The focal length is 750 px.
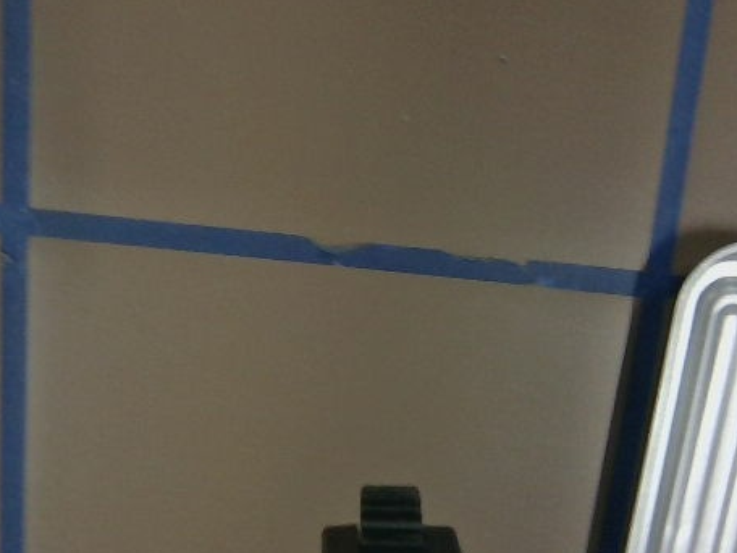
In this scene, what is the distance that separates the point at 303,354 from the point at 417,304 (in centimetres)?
4.8

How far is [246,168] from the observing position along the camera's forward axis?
27.1 centimetres

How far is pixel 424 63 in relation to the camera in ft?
0.890

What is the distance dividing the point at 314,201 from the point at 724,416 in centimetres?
18.5

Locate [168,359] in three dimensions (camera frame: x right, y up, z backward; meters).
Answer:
(-0.075, -0.031, -0.280)

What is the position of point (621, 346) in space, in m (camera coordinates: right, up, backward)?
(0.098, -0.028, -0.297)

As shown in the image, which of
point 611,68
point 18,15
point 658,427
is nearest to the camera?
point 18,15

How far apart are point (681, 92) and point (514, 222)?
0.076 m

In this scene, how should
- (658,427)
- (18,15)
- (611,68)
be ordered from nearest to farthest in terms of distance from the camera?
(18,15) → (611,68) → (658,427)

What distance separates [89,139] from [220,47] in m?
0.056

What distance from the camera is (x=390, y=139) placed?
275 millimetres

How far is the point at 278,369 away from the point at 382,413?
44 mm

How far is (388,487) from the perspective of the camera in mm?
164

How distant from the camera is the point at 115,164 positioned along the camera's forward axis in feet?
0.873

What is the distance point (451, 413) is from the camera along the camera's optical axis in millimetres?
295

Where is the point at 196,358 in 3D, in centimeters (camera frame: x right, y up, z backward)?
(-6.5, -3.1, -28.1)

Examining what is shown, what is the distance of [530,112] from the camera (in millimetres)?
278

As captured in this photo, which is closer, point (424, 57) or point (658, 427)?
point (424, 57)

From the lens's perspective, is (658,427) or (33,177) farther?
(658,427)

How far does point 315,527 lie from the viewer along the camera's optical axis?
0.978ft

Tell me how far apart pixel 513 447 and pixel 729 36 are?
0.564 ft

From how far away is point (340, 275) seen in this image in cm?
28.1
